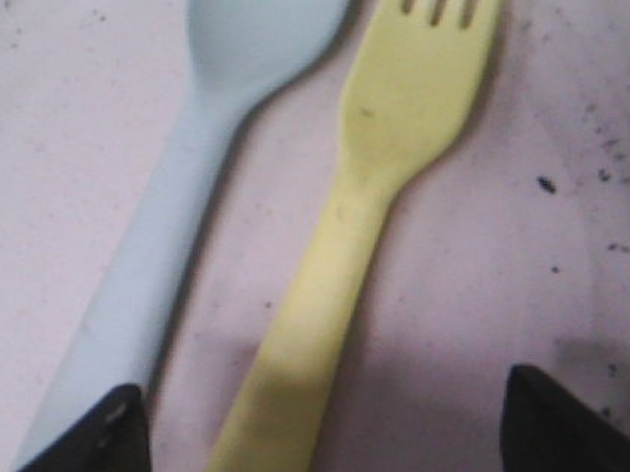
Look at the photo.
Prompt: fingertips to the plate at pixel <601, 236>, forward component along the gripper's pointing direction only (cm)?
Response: Looks like 3.1 cm.

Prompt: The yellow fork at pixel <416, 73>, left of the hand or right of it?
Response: Pretty sure it's right.

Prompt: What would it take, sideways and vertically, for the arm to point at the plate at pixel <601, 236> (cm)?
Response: Move 5.0 cm right and 2.2 cm up to align with the plate at pixel <601, 236>.

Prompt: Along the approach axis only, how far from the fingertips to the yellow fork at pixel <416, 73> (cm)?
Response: Approximately 5.0 cm.

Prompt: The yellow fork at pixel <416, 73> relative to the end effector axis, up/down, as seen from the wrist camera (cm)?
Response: Estimate: 4.9 cm up.

